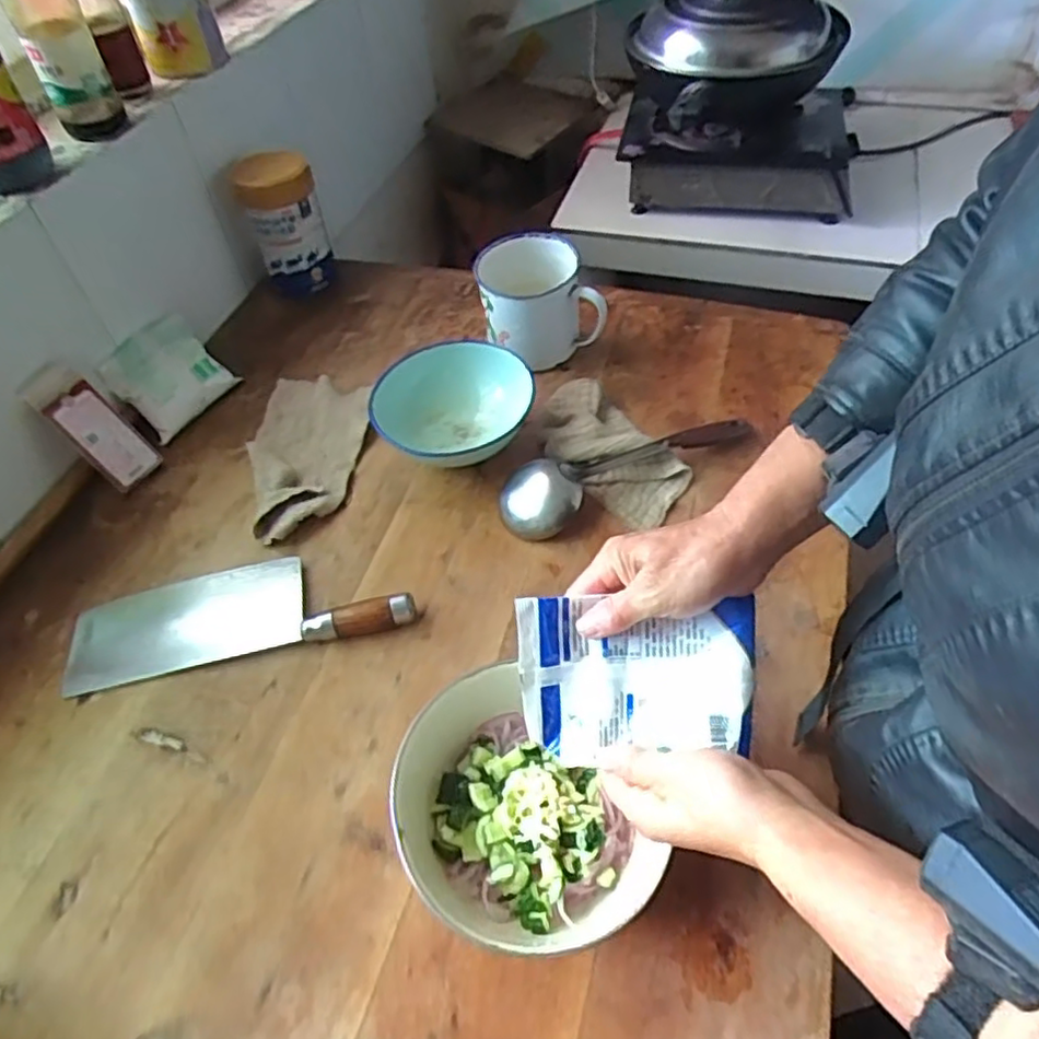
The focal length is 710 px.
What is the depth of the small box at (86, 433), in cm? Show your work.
Edges: (38, 372), (148, 476)
Actual size: about 16.8 cm
Size in the image = sqrt((148 - 38)^2 + (476 - 372)^2) = 151 px
Depth = focal length * actual size / size in the image = 710 * 16.8 / 151 = 79.0 cm
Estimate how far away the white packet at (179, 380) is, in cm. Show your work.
Edges: (128, 337), (201, 415)
Actual size: about 13.4 cm
Size in the image = sqrt((201 - 128)^2 + (415 - 337)^2) = 107 px
Depth = focal length * actual size / size in the image = 710 * 13.4 / 107 = 88.9 cm
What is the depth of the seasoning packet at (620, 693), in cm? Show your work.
Edges: (520, 682), (753, 682)
Actual size: about 15.8 cm
Size in the image = 753 - 520 = 233 px
Depth = focal length * actual size / size in the image = 710 * 15.8 / 233 = 48.1 cm
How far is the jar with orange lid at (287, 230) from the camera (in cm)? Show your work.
Edges: (264, 151), (301, 294)
Actual size: about 20.9 cm
Size in the image = sqrt((301 - 264)^2 + (294 - 151)^2) = 148 px
Depth = focal length * actual size / size in the image = 710 * 20.9 / 148 = 100.3 cm
